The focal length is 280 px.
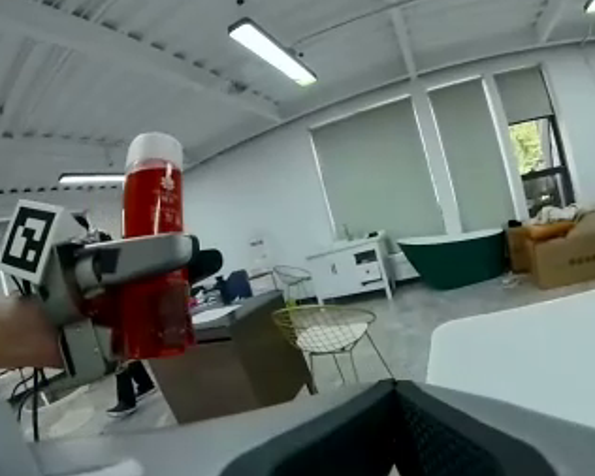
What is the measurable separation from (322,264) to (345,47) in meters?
2.47

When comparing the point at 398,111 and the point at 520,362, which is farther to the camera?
the point at 398,111

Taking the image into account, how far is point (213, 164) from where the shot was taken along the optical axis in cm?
473.9

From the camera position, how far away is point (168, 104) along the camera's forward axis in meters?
3.20

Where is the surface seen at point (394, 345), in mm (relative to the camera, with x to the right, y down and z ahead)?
(711, 839, 2030)

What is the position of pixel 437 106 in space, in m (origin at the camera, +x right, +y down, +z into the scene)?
(1.663, -1.714, 3.129)

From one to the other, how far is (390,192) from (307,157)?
4.146 feet

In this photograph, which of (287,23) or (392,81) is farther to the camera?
(392,81)

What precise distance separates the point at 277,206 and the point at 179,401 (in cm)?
308.0

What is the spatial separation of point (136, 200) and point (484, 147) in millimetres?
3719

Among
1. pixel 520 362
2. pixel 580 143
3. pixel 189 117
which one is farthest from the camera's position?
pixel 189 117

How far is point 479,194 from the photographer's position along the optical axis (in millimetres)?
3005

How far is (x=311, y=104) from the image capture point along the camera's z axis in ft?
12.04

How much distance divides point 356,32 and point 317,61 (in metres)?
0.56

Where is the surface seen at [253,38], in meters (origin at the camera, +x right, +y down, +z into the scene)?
(-0.394, -1.410, 1.914)

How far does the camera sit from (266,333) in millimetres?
1413

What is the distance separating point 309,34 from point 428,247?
2.43 meters

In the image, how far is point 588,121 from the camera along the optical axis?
2111mm

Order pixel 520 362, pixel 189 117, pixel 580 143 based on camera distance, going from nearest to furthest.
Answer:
1. pixel 520 362
2. pixel 580 143
3. pixel 189 117

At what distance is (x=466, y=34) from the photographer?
95.35 inches

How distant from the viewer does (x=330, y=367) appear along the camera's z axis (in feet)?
6.76

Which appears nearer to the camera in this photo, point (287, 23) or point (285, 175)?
point (287, 23)

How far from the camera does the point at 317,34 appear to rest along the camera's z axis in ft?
7.27
